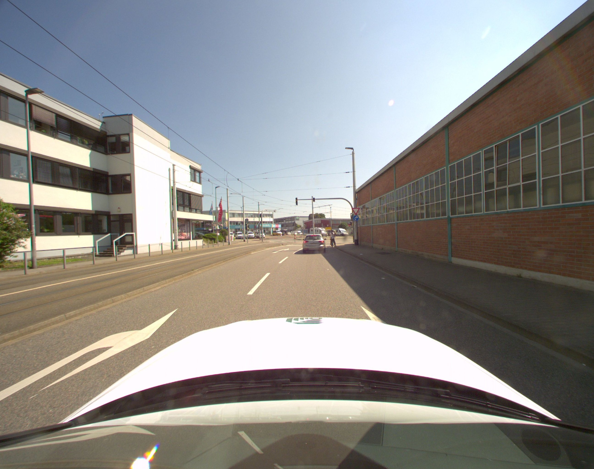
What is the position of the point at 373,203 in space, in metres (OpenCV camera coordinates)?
(5.93, -2.38, 18.27)

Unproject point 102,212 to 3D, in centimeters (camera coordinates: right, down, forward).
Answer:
(-1675, -174, 1874)

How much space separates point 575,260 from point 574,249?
24 centimetres

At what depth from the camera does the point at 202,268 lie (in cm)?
990

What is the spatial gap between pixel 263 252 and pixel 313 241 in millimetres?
4910

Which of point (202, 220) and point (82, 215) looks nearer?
point (82, 215)

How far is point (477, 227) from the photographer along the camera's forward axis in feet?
23.9

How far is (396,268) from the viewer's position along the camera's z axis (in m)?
8.51

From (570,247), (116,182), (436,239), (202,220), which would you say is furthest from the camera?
(202,220)

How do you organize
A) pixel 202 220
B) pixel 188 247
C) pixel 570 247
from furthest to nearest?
1. pixel 202 220
2. pixel 188 247
3. pixel 570 247

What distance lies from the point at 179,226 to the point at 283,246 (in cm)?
1304

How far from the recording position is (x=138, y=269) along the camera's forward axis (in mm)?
9839

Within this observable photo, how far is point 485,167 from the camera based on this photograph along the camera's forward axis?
694 centimetres

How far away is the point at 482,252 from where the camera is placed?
7093 millimetres

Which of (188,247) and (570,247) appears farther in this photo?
(188,247)

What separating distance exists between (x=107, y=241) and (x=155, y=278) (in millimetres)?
16677

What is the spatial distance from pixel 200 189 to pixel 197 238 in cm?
694

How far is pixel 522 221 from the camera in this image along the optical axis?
5.76 m

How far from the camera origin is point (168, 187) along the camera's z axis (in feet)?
78.8

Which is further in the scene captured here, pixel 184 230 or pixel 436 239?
pixel 184 230

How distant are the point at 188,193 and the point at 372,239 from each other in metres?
23.7

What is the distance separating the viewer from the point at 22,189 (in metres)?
14.1

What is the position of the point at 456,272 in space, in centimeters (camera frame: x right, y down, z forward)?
(483, 122, 692)
